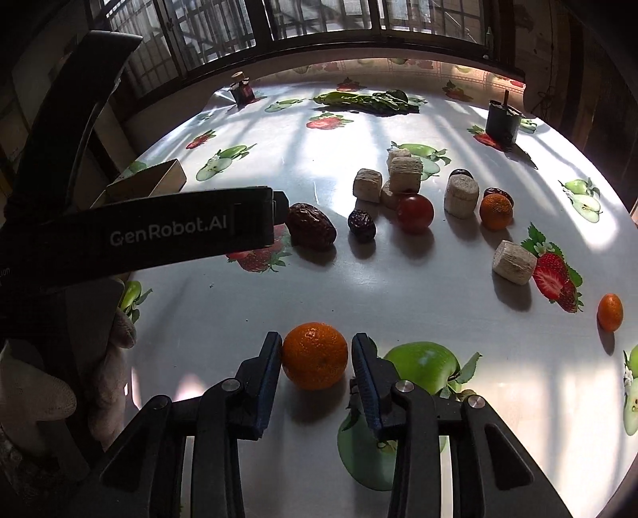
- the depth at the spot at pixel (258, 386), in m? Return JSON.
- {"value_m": 0.078}
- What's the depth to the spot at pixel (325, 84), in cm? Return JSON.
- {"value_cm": 49.4}
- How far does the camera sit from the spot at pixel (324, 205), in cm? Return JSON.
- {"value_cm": 21.3}
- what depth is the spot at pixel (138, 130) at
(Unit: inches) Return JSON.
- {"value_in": 51.6}
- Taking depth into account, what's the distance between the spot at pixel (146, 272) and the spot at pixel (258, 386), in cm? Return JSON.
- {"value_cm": 20.5}
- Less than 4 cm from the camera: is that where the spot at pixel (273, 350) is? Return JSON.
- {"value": false}
